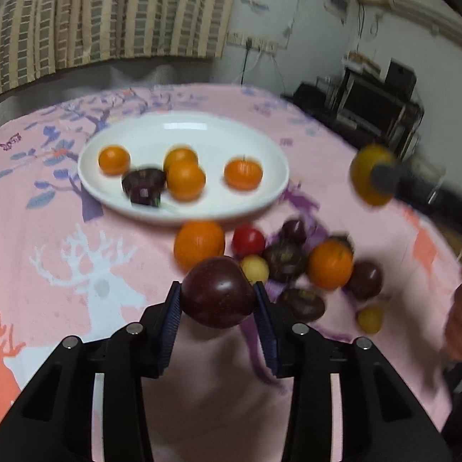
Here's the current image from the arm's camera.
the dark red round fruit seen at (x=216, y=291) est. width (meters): 0.037
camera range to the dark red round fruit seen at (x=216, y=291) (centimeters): 10.3
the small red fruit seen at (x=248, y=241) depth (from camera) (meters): 0.177
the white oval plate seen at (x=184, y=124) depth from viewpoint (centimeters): 32.5
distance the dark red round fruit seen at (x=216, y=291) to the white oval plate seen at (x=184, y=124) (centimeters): 30.7
